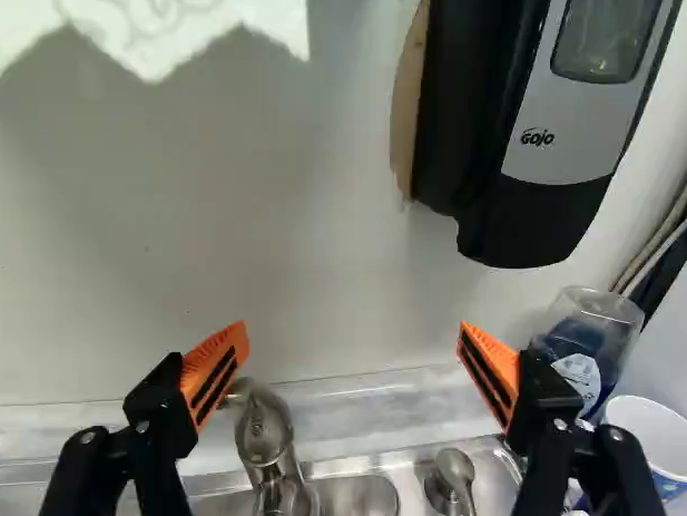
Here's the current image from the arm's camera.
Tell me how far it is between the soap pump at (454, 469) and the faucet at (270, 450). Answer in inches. 8.5 inches
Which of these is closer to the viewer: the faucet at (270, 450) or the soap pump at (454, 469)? The faucet
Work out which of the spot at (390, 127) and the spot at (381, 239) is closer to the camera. The spot at (390, 127)
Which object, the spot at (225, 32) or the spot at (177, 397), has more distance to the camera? The spot at (225, 32)
